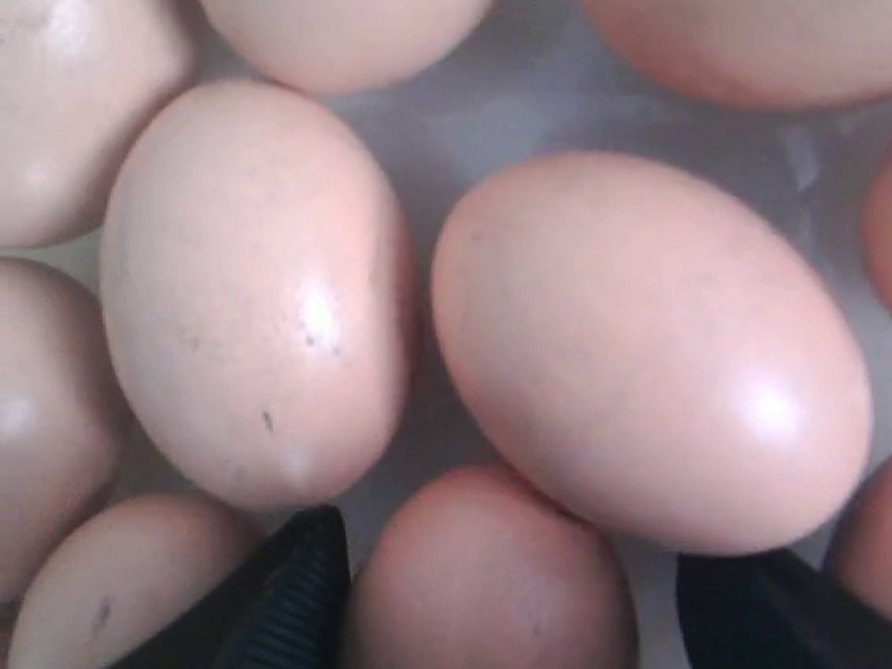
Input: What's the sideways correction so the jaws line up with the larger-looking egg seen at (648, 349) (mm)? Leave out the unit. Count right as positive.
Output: 13
